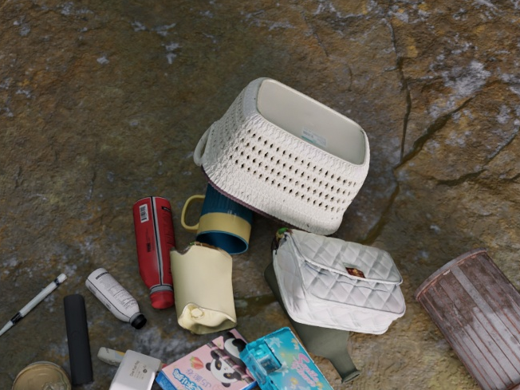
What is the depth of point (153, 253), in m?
1.126
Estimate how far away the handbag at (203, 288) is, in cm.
110.4
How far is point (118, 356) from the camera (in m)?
1.104
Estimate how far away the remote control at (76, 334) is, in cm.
115.0
